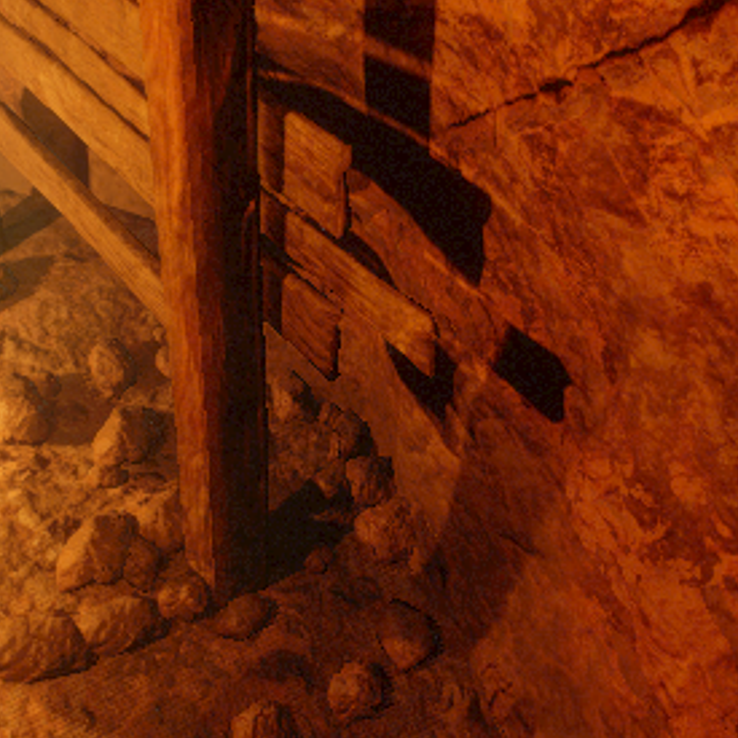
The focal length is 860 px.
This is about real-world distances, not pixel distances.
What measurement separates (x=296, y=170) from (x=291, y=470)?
81.8 inches

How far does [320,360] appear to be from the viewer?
2.46 meters

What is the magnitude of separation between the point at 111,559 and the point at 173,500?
344mm

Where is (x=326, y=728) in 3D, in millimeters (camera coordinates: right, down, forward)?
(-157, 1266, 3094)

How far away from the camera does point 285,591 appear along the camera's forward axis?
11.2ft

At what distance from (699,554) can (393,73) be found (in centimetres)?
157

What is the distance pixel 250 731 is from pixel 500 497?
116 cm

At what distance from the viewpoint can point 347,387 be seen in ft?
13.4

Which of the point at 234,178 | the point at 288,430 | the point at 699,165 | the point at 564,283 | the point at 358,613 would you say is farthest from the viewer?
the point at 288,430

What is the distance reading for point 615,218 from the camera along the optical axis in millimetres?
2004

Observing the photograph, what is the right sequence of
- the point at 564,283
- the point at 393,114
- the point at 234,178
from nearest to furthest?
the point at 234,178, the point at 564,283, the point at 393,114

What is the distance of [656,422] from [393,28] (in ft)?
4.30

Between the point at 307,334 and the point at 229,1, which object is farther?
the point at 307,334

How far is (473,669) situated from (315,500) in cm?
104

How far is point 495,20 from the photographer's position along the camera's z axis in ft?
6.77

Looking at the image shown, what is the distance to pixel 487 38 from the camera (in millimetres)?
2132

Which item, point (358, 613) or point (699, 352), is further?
point (358, 613)

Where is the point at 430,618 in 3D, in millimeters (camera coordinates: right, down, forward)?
(234, 963, 3395)

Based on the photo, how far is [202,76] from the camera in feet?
6.11

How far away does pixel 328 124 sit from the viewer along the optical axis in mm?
3002

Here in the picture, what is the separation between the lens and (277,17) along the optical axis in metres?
2.70

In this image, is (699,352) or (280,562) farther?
(280,562)

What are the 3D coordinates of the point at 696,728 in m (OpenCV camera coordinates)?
(0.79, 0.87, 2.15)
